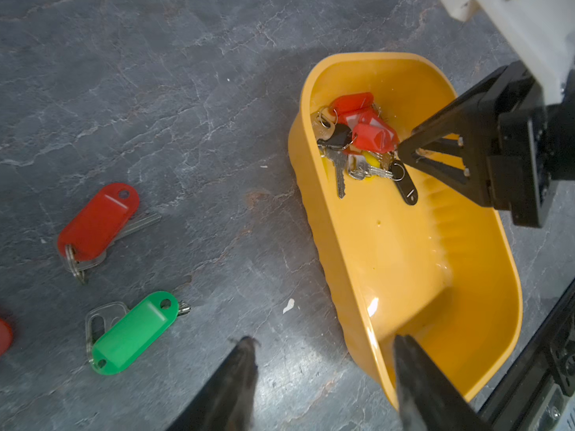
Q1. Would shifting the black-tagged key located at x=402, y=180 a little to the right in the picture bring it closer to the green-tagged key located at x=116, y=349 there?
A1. No.

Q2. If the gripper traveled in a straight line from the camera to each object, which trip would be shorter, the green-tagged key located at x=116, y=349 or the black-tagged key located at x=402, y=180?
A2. The green-tagged key.

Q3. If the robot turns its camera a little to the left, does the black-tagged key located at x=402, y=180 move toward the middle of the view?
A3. No.

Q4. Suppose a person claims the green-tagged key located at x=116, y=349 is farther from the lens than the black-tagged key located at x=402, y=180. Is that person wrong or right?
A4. Wrong.

